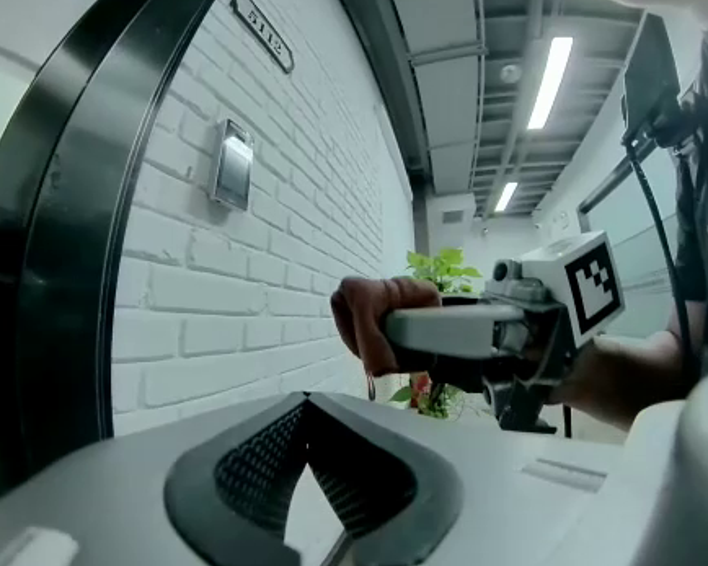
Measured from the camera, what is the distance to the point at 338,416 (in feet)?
0.29

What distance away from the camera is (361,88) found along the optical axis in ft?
4.62

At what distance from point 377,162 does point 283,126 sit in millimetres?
1220

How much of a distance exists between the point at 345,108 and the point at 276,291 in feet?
3.30

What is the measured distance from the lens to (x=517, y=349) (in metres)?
0.16

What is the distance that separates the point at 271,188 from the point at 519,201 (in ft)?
18.30

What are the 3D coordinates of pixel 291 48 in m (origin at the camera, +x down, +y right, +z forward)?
(-0.736, -0.163, 0.570)

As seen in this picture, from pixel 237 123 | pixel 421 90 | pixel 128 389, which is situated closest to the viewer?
pixel 128 389

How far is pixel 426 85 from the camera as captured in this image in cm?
197.5

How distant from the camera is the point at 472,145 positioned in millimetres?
2849

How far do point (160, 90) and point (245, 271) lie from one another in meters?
0.32

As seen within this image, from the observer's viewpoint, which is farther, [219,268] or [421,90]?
[421,90]

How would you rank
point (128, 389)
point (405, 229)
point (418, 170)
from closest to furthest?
point (128, 389), point (405, 229), point (418, 170)

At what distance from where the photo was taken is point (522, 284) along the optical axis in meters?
0.18

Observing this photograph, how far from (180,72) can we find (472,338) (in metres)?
0.51

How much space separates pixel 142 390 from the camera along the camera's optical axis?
0.22m

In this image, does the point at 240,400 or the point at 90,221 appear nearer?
the point at 90,221

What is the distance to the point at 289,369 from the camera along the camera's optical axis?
1.804 ft

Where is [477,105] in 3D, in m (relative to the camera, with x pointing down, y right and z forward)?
(-1.797, 1.338, 2.147)

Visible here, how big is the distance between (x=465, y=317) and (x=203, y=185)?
38.8cm

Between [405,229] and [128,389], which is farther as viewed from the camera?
[405,229]

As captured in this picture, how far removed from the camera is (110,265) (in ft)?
0.58

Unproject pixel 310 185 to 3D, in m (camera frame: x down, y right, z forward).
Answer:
(-0.282, -0.118, 0.668)
